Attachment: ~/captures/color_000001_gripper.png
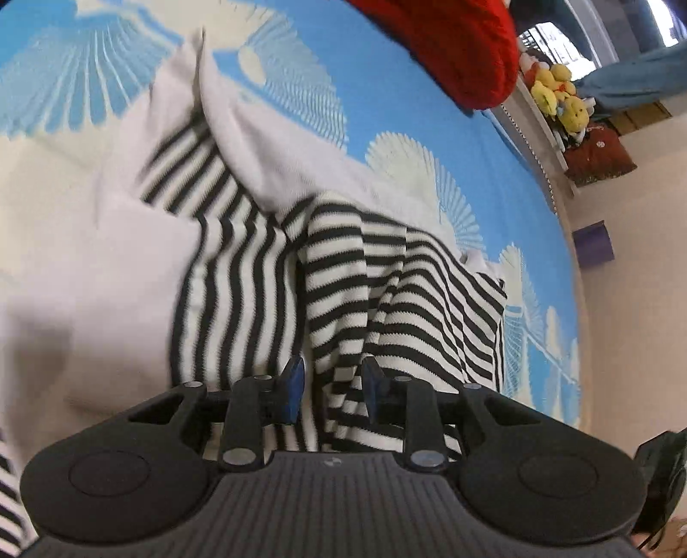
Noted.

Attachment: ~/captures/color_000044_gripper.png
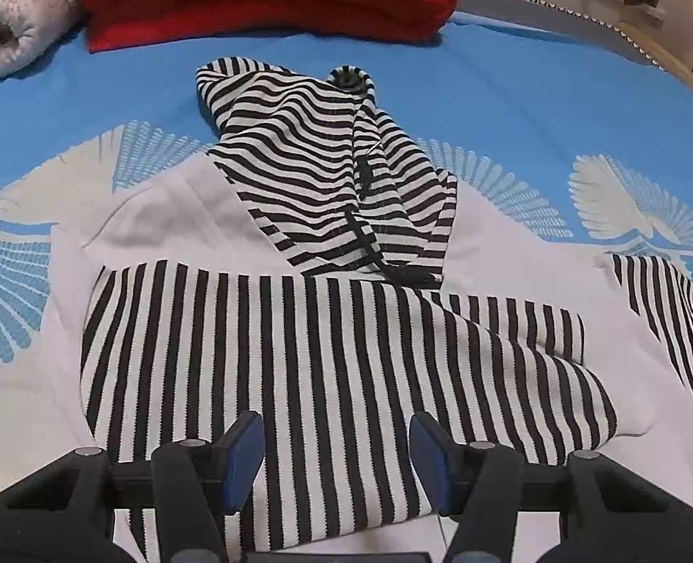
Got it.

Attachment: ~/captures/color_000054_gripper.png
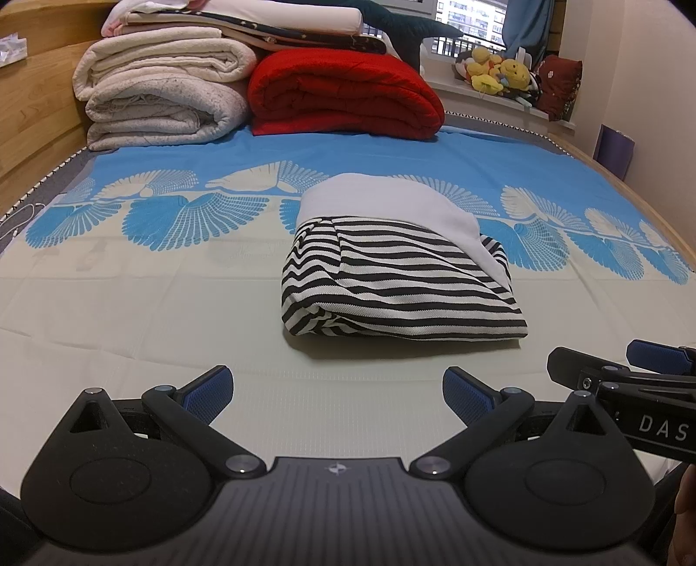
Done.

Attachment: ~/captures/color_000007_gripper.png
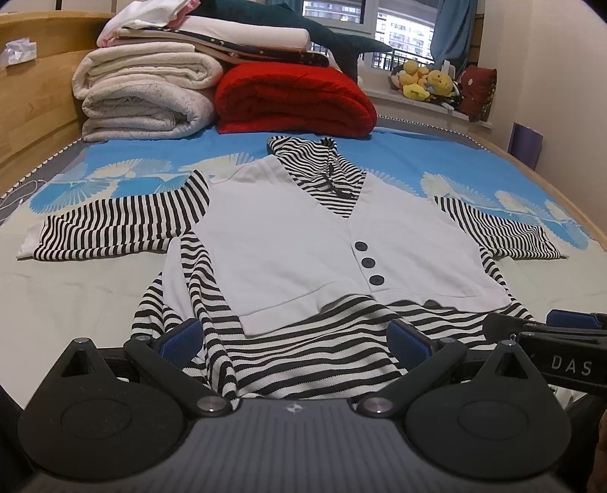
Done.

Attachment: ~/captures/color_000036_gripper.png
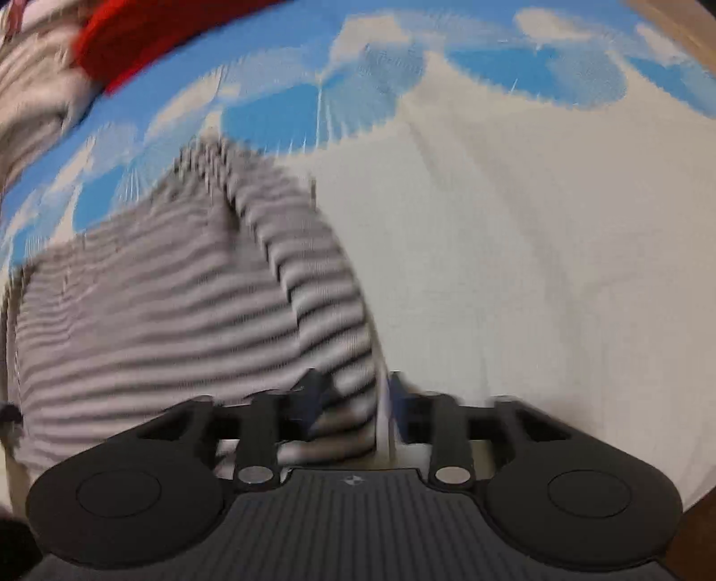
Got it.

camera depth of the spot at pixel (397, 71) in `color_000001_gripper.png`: 42 centimetres
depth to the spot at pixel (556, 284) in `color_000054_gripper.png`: 43 centimetres
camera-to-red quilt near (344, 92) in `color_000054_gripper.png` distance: 75 centimetres
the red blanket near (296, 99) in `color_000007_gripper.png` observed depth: 83 centimetres
